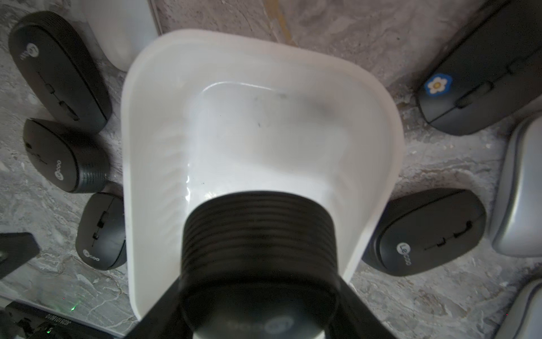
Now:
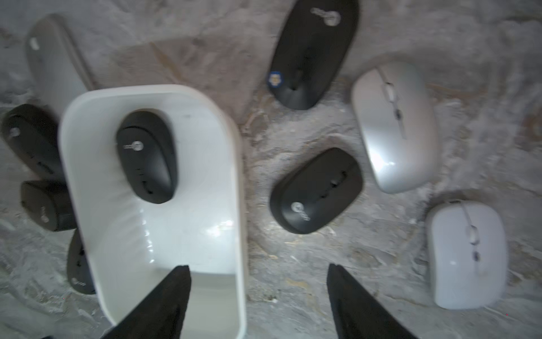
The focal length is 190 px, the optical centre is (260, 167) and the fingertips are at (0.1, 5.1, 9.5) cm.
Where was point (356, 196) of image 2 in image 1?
[468, 250]
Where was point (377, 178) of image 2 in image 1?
[504, 237]
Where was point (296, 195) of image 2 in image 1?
[405, 234]
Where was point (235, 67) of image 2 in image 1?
[372, 49]
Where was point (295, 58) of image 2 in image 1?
[493, 67]
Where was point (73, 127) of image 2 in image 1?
[148, 73]
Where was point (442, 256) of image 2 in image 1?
out of view
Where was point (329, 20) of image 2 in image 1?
out of view
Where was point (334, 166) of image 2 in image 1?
[462, 212]
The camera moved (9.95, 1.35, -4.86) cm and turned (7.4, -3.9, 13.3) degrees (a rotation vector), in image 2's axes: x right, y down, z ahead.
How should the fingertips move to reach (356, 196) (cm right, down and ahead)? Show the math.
In image 1: (468, 250)
Lens distortion: small
Corrected for the turn = (468, 250) rotated by (-7.4, 3.9, -13.3) degrees = (531, 229)
Shift in x = 531 - 356 = 175 px
Pixels from centre = 531 - 260 = 271 px
Depth = (focal length * move right - pixels from centre * move ahead) / shift = (190 * 9.95 - 271 * (-4.86)) / 175 = (1890.5 - (-1317.06)) / 175 = 3207.56 / 175 = 18.3 cm
Right of the camera: about 9.4 cm
Down from the camera: about 2.6 cm
From the fingertips = (right, down, depth) - fingertips = (9.4, 2.6, 18.3) - (0.1, 5.1, 9.5) = (9.3, -2.5, 8.8) cm
Between the fingers? no
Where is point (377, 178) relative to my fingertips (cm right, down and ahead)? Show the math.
In image 1: (504, 237)
Lens distortion: small
Corrected for the turn = (504, 237) rotated by (-7.4, 3.9, -13.3) degrees = (568, 205)
Shift in x = 568 - 377 = 191 px
Pixels from centre = 568 - 260 = 308 px
Depth = (focal length * move right - pixels from centre * move ahead) / shift = (190 * 9.95 - 308 * (-4.86)) / 191 = (1890.5 - (-1496.88)) / 191 = 3387.38 / 191 = 17.7 cm
Right of the camera = (x - centre x) * depth / focal length = (377 - 260) * 17.7 / 190 = 10.9 cm
Down from the camera = (y - centre y) * depth / focal length = (178 - 167) * 17.7 / 190 = 1.0 cm
From the fingertips = (right, down, depth) - fingertips = (10.9, 1.0, 17.7) - (0.1, 5.1, 9.5) = (10.8, -4.1, 8.2) cm
Between the fingers? no
